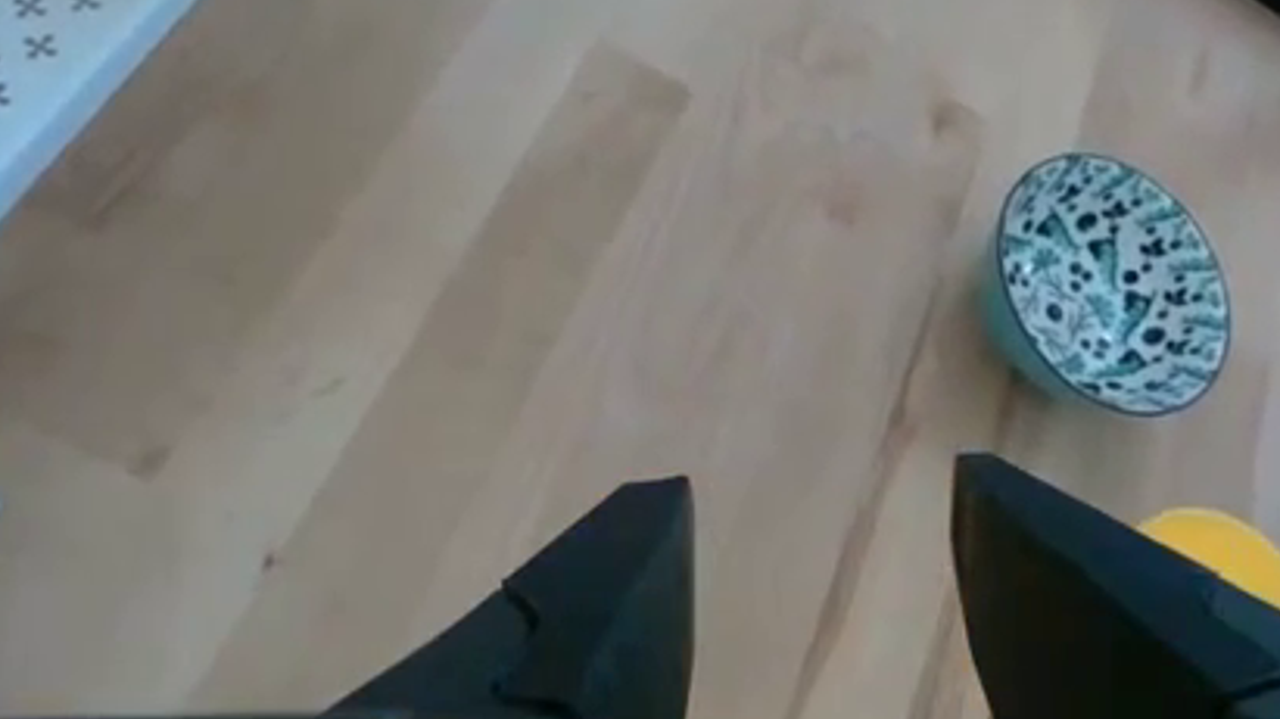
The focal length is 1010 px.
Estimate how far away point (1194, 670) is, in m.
0.061
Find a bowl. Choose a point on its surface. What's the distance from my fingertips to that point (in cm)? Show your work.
Where the fingertips would meet: at (814, 492), depth ~ 11.0 cm
Bowl: at (1104, 278), depth ~ 48.1 cm
Ahead = object depth - fingertip depth = 48.1 - 11.0 = 37.1 cm
Right of the fingertips ~ 17.3 cm
Down from the fingertips ~ -3.7 cm
Total distance = sqrt(ahead**2 + right**2 + down**2) = sqrt(37.1**2 + 17.3**2 + (-3.7)**2) = 41.1 cm
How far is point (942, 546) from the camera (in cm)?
41.7
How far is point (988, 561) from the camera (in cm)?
9.3
